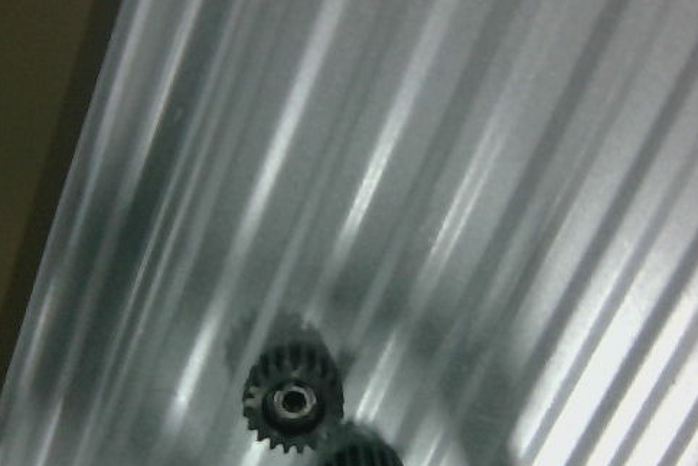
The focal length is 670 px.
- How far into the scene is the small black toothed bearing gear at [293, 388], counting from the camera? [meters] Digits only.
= 0.142
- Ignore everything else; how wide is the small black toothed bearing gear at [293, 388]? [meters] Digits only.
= 0.021
